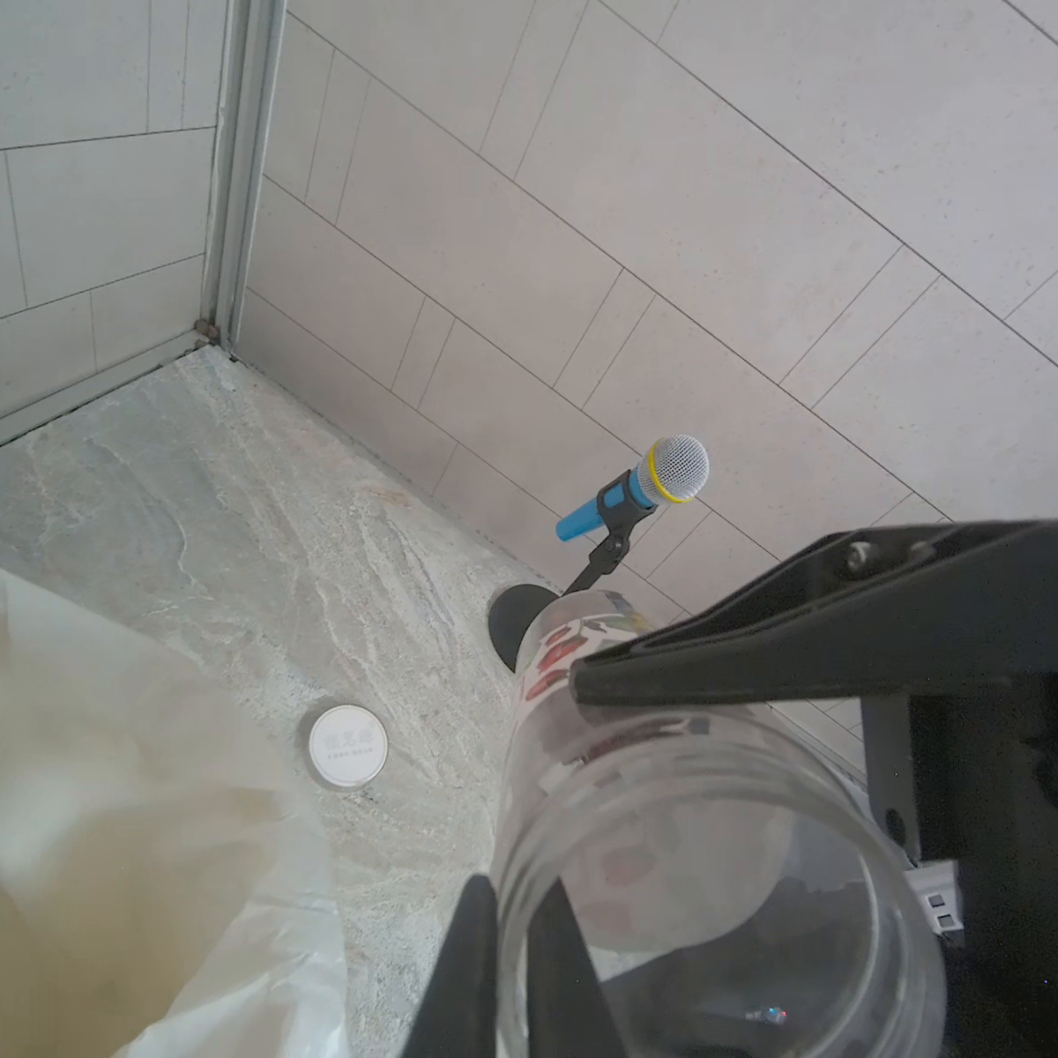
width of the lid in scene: 6 cm
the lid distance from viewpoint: 48 cm
